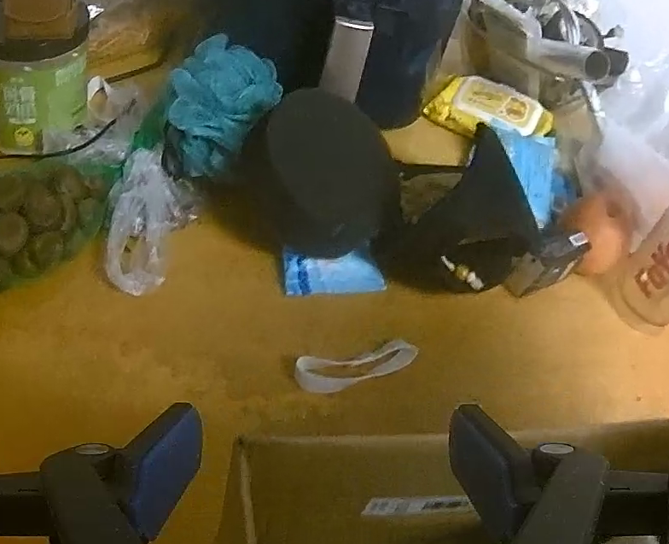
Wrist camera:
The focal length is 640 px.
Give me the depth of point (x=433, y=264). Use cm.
46.6
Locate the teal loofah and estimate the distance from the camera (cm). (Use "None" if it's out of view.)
(x=223, y=96), 45.3 cm
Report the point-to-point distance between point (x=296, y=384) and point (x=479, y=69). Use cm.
46.2
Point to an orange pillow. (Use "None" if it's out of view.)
None
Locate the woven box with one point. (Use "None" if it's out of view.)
None
